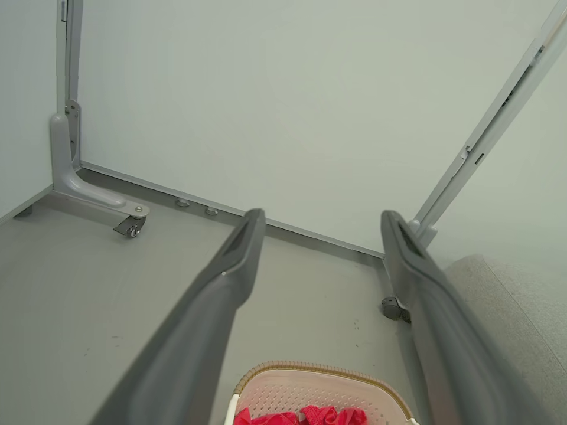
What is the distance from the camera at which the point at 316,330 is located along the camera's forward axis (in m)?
0.710

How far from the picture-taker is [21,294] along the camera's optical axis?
0.571m

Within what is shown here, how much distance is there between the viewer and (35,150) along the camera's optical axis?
1.976 ft

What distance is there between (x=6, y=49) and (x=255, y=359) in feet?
2.248

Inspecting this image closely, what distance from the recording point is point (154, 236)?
78.7 cm

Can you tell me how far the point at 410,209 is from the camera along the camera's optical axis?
83.9cm

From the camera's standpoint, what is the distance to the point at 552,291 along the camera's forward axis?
1.701 feet

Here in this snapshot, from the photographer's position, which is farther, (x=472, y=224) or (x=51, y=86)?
(x=472, y=224)

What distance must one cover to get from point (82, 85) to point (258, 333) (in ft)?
2.291

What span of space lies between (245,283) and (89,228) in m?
0.800

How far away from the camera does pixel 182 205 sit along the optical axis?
91.6 centimetres

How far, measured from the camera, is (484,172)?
2.499 ft

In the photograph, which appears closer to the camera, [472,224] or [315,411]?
[315,411]

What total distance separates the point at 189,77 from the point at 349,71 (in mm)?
369

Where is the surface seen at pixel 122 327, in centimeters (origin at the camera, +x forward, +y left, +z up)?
(58.3, 30.6, -22.1)

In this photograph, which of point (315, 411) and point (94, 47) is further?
point (94, 47)

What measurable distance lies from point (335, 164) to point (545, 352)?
0.577 metres

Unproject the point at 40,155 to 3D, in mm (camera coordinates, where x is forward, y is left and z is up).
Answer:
(618, 494, 117)

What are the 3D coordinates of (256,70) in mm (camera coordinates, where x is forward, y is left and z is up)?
(656, 62, 324)

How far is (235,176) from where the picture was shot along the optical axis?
806 mm

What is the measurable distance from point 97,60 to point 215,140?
302mm

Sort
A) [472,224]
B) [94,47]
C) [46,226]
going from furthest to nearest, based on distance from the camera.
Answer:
1. [472,224]
2. [46,226]
3. [94,47]

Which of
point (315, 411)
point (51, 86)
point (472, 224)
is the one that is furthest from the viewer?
point (472, 224)
